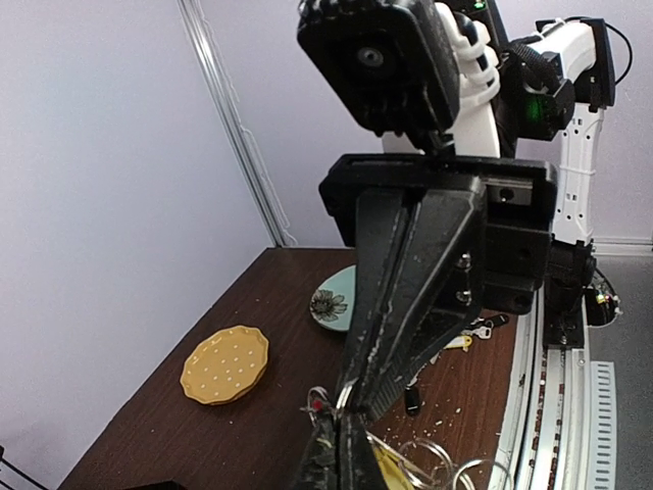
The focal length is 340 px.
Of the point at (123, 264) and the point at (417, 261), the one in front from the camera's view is the point at (417, 261).
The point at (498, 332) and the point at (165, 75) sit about 898 millimetres from each other.
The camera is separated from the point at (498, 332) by 519 millimetres.
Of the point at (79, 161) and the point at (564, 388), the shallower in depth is the point at (564, 388).
